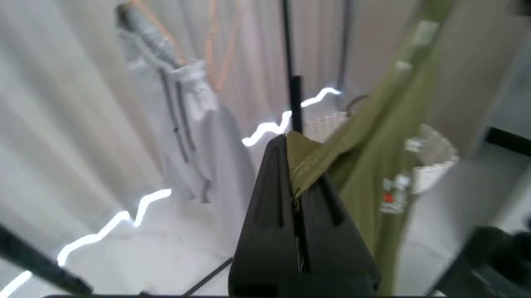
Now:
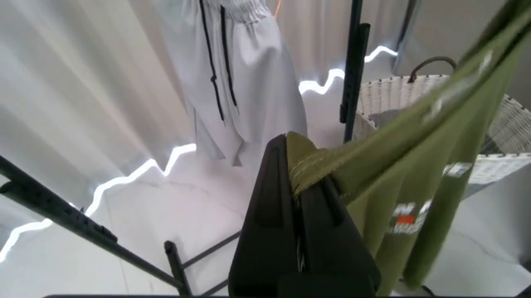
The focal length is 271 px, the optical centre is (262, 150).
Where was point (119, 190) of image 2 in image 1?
[88, 249]
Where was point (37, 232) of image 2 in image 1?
out of view
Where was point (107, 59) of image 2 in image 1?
[75, 119]
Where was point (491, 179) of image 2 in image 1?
[422, 188]
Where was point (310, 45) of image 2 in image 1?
[264, 92]
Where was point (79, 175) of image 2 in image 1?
[43, 237]
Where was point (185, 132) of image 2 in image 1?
[153, 180]
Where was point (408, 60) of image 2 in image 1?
[347, 98]
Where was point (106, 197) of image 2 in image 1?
[73, 258]
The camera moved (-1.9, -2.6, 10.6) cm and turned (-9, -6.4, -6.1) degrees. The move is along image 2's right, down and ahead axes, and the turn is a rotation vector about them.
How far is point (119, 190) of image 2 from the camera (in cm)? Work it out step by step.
Match in image 1: (88, 249)
Lens distortion: small
With the camera's turn undone = (88, 249) rotated by (9, 6.4, 6.1) degrees = (127, 183)
Shift in x = 127 - 119 = 8 px, too small to triangulate
Depth ≈ 129.4 cm
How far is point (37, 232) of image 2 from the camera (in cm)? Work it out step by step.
Match in image 1: out of view, so can't triangulate
Depth ≈ 120.2 cm
